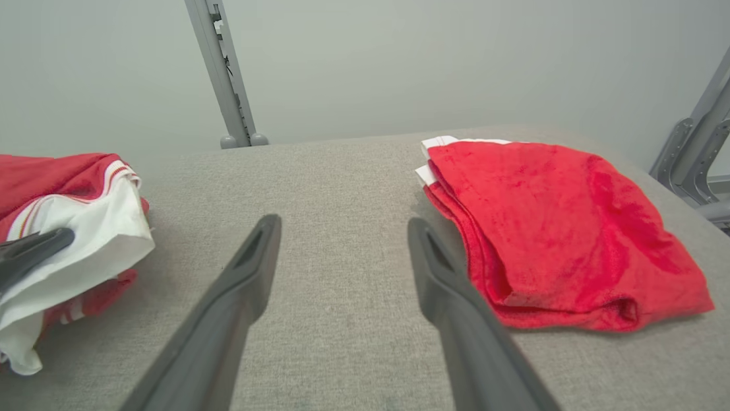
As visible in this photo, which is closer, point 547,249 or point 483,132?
point 547,249

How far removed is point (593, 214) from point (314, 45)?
55.3cm

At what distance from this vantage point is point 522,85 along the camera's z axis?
2.239 feet

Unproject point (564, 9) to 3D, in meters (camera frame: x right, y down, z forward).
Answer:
(0.365, -0.358, 0.595)

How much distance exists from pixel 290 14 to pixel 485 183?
523 mm

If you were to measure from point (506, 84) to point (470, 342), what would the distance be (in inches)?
28.53

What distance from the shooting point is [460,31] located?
2.006 feet

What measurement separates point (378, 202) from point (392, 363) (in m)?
0.148

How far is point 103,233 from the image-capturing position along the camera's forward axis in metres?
0.175

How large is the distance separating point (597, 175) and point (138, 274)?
0.371 meters

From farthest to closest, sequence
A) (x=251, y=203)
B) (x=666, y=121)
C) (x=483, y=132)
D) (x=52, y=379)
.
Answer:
(x=666, y=121)
(x=483, y=132)
(x=251, y=203)
(x=52, y=379)

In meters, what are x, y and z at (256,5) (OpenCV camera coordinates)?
(-0.193, -0.358, 0.563)

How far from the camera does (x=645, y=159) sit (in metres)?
0.816

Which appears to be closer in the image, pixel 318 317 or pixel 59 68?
pixel 318 317

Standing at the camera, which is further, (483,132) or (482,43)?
(482,43)

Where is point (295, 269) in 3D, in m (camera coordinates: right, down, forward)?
(-0.053, 0.048, 0.243)

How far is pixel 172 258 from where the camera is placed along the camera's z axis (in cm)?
25.6

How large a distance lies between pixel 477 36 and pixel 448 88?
10.5 centimetres

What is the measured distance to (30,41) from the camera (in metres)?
0.564

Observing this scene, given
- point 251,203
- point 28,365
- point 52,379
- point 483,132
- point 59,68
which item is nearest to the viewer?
point 28,365

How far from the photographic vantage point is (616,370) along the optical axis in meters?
0.188

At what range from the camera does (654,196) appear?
32.8 cm

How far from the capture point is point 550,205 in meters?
0.235
